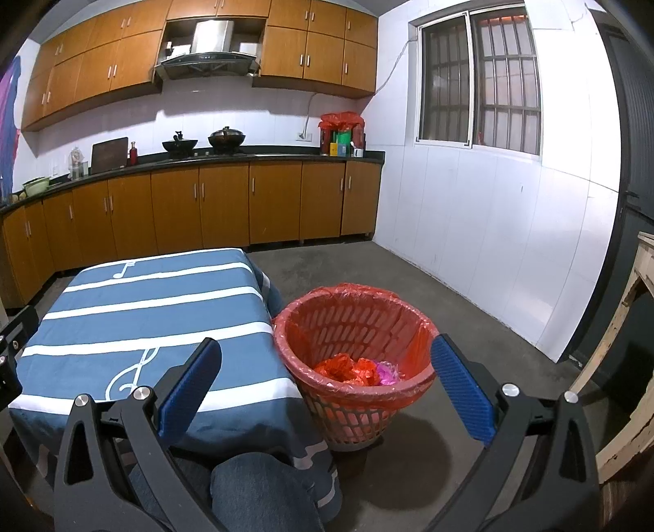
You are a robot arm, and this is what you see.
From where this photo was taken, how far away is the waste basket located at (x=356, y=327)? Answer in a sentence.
The distance between the lens and the waste basket located at (x=356, y=327) is 0.55 m.
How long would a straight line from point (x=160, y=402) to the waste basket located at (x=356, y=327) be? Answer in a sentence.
The segment joining point (x=160, y=402) and the waste basket located at (x=356, y=327) has a length of 0.51 m.
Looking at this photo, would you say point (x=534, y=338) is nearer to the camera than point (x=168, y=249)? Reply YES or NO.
YES
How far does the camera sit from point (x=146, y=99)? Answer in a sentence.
Relative to the camera, point (x=146, y=99) sits at a depth of 1.47 m.
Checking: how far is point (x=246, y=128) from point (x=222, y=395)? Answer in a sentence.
Point (x=222, y=395) lies at a distance from point (x=246, y=128) of about 2.37 m.
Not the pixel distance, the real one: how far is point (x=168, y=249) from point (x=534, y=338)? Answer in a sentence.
Taking depth into account, point (x=168, y=249) and point (x=534, y=338) are 2.55 m apart.
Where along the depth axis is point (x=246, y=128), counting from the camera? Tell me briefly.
Measured from the camera, point (x=246, y=128) is 2.03 m away.
